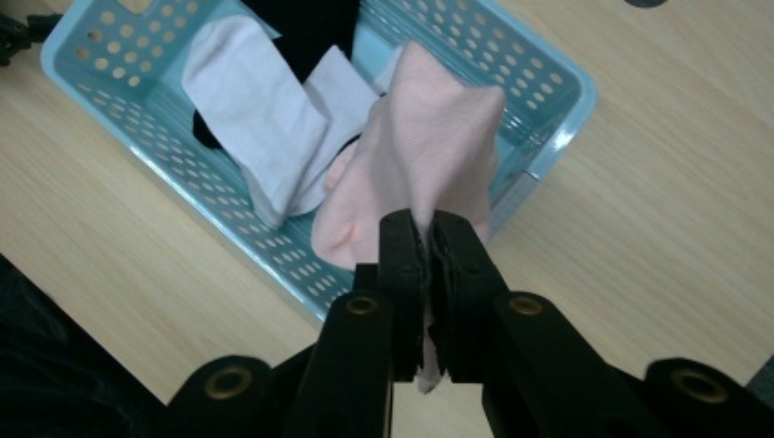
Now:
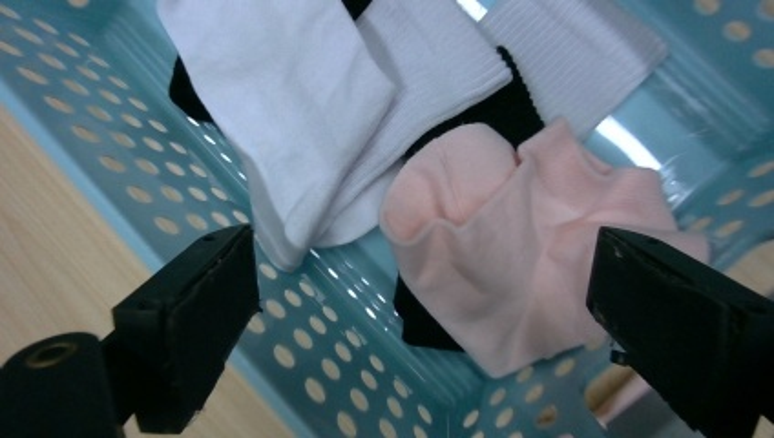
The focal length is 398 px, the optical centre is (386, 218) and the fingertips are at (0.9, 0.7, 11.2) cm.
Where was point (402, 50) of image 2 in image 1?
[330, 98]
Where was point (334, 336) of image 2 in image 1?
[305, 261]
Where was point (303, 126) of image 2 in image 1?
[278, 146]
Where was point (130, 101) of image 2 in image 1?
[171, 139]
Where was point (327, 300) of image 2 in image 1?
[299, 246]
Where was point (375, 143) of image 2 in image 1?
[319, 151]
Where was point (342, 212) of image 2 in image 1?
[304, 194]
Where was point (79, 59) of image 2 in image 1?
[140, 117]
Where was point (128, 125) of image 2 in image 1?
[174, 151]
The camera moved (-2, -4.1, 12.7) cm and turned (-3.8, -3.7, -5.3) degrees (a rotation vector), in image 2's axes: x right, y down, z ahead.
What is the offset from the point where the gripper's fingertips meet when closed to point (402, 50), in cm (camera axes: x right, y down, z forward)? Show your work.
Same point in image 1: (330, 98)
Lens distortion: small
With the camera's turn undone = (330, 98) rotated by (3.8, 3.7, 5.3) degrees = (368, 66)
Shift in x = 368 − 402 = -34 px
Pixels from centre = 368 − 386 = -18 px
Depth = (focal length × move right − pixels from centre × move ahead) ÷ shift = (398 × (-2) − (-18) × 12.7) ÷ (-34) = (-796 − (-228.6)) ÷ (-34) = -567.4 ÷ (-34) = 16.7 cm
Right of the camera = (x − centre x) × depth ÷ focal length = (402 − 386) × 16.7 ÷ 398 = 0.7 cm
Down from the camera = (y − centre y) × depth ÷ focal length = (50 − 218) × 16.7 ÷ 398 = -7.0 cm
From the fingertips = (right, down, depth) − fingertips = (0.7, -7.0, 16.7) − (0.9, 0.7, 11.2) = (-0.2, -7.7, 5.5) cm
Between the fingers? no
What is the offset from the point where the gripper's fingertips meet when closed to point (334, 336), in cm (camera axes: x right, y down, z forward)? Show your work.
Same point in image 1: (305, 261)
Lens distortion: small
With the camera's turn undone = (305, 261) rotated by (3.8, 3.7, 5.3) degrees = (329, 228)
Shift in y = 228 − 336 = -108 px
Pixels from centre = 228 − 218 = 10 px
Depth = (focal length × move down − pixels from centre × move ahead) ÷ shift = (398 × (-4.1) − 10 × 12.7) ÷ (-108) = (-1631.8 − 127) ÷ (-108) = -1758.8 ÷ (-108) = 16.3 cm
Right of the camera = (x − centre x) × depth ÷ focal length = (334 − 386) × 16.3 ÷ 398 = -2.1 cm
Down from the camera = (y − centre y) × depth ÷ focal length = (336 − 218) × 16.3 ÷ 398 = 4.8 cm
From the fingertips = (right, down, depth) − fingertips = (-2.1, 4.8, 16.3) − (0.9, 0.7, 11.2) = (-3.0, 4.1, 5.1) cm
Between the fingers? no
